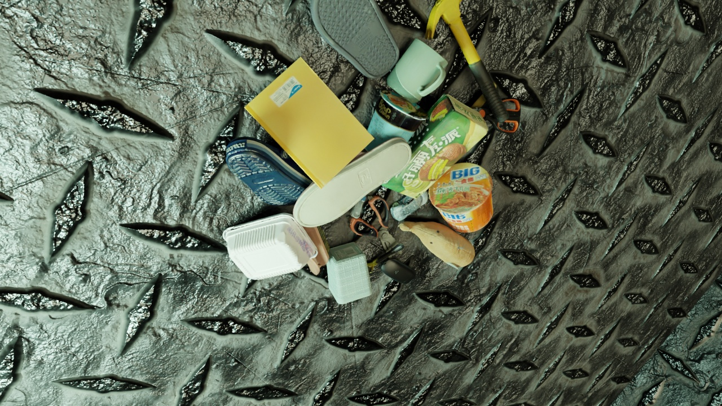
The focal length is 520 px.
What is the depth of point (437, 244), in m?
1.240
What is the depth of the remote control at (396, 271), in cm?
136.2
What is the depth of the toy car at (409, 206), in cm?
125.5
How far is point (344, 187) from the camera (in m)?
1.014
